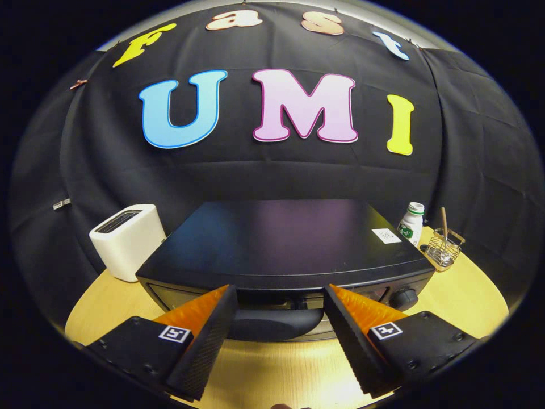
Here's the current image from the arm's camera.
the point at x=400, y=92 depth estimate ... 51.2 centimeters
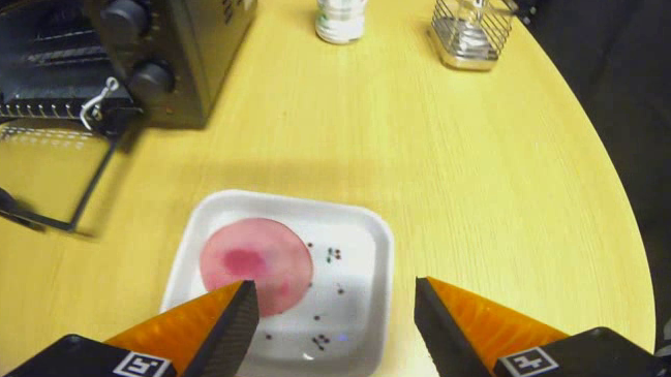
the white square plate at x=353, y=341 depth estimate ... 21.0 centimeters
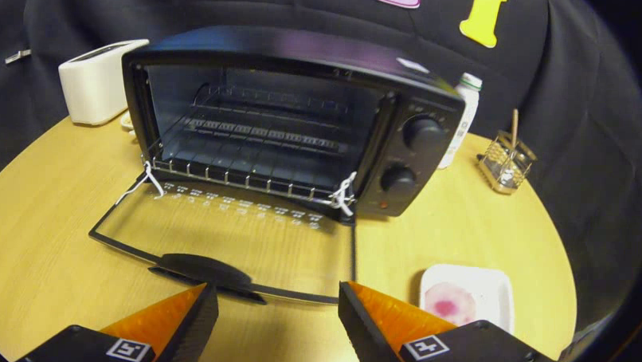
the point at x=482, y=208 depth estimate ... 38.4 centimeters
